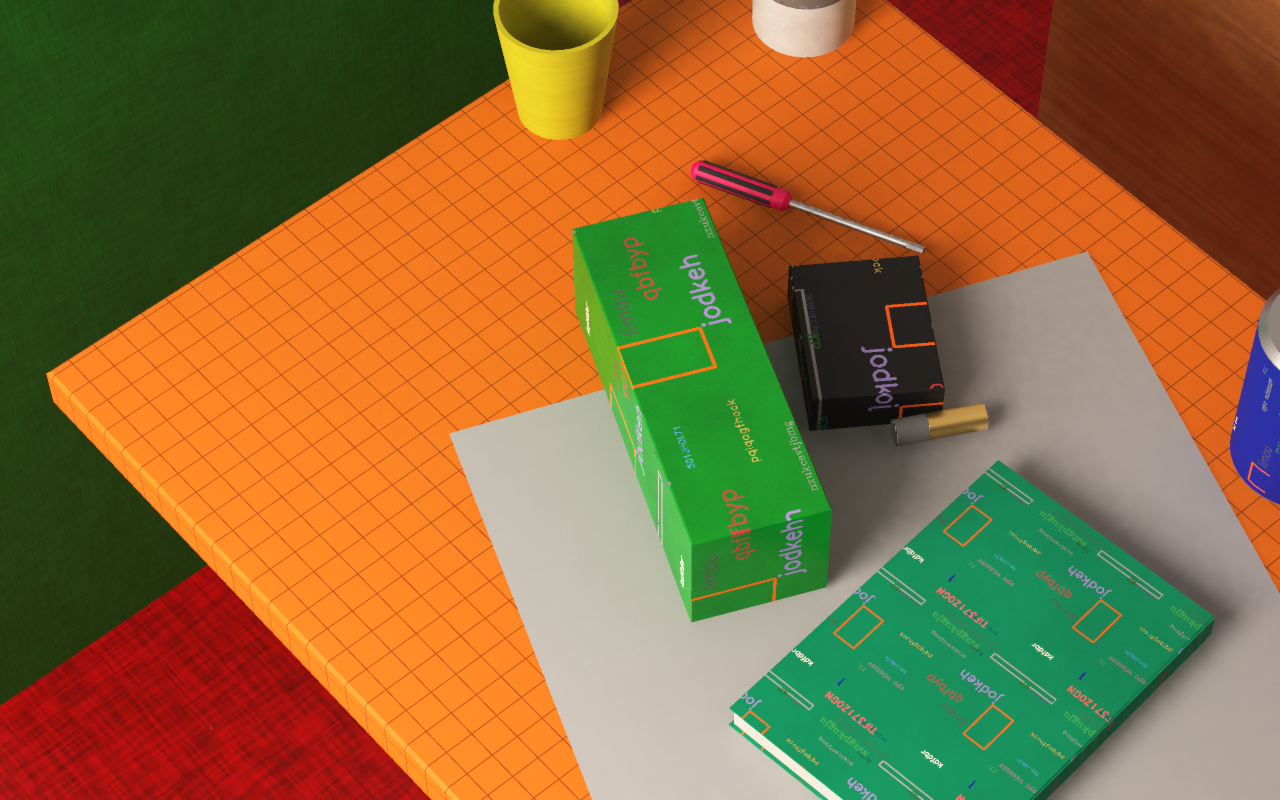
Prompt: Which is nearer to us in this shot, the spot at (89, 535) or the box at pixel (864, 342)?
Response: the box at pixel (864, 342)

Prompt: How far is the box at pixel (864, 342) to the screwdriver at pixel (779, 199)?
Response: approximately 0.4 feet

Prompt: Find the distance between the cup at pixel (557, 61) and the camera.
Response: approximately 5.7 feet

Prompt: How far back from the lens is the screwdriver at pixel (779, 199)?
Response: approximately 5.8 feet

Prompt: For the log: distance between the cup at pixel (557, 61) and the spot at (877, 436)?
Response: approximately 0.9 feet

